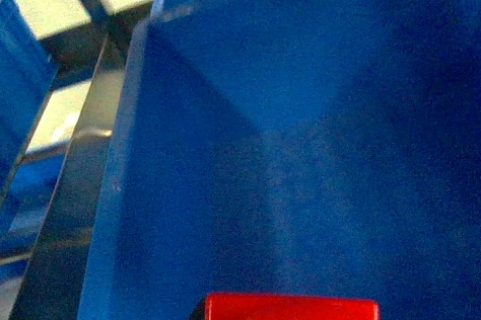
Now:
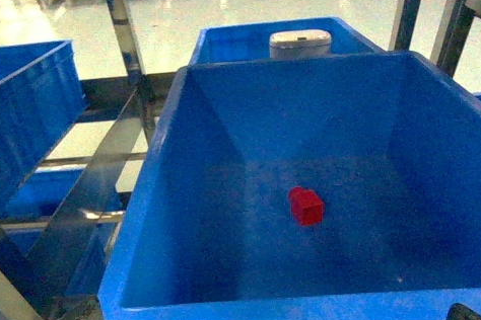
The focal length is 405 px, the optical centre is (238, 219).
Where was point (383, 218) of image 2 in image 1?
[477, 205]
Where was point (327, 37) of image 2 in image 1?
out of view
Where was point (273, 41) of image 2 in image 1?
out of view
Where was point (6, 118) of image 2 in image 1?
out of view
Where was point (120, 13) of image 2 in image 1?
out of view
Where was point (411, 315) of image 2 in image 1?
out of view
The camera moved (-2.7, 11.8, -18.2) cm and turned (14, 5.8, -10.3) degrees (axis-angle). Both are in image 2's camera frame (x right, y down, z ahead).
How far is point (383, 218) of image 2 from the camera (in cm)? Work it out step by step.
Match in image 1: (477, 205)
Lens distortion: small
Corrected for the turn = (477, 205) rotated by (-14, -5.8, 10.3) degrees = (422, 342)
Shift in y = 342 − 218 = 124 px
Pixels from centre = 342 − 219 = 123 px
Depth = (focal length × move down − pixels from centre × move ahead) / shift = (405 × 11.8 − 123 × (-18.2)) / 124 = (4779 − (-2238.6)) / 124 = 7017.6 / 124 = 56.6 cm
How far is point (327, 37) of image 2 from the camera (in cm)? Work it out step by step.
Match in image 1: out of view, so can't triangulate
Estimated depth ≈ 82.5 cm
